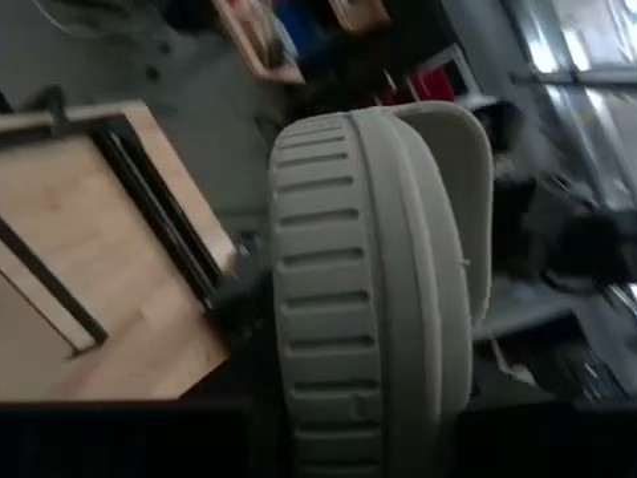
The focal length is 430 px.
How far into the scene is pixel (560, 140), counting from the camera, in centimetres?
About 457.4 centimetres.
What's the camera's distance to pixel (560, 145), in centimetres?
About 460.5 centimetres.
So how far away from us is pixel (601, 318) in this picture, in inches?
About 161.3 inches.
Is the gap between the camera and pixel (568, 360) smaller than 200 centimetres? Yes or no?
No.
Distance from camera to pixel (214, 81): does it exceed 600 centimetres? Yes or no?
No.
